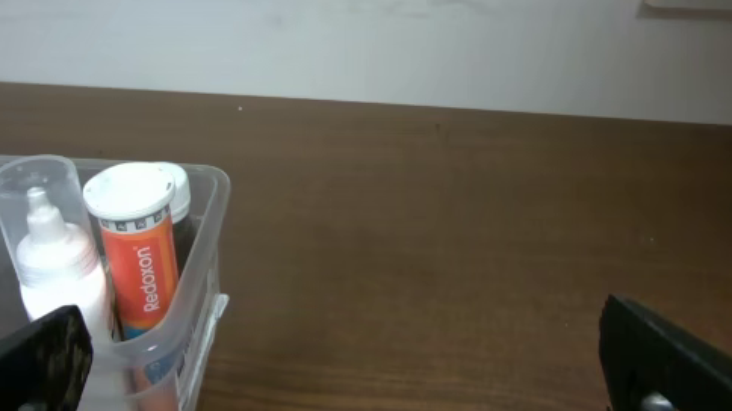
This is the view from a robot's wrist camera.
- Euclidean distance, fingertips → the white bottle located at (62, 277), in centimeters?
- 13.6 cm.
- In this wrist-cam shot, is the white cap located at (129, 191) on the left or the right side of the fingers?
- Left.
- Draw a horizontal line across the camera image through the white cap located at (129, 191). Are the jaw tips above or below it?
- Below.
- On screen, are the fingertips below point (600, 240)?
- Yes.
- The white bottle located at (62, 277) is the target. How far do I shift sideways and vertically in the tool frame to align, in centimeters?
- Left by 10.1 cm / down by 5.0 cm.
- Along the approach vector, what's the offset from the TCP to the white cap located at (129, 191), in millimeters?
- 95 mm.
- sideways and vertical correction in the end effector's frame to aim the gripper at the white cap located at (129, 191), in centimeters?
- Left by 7.7 cm / down by 2.2 cm.
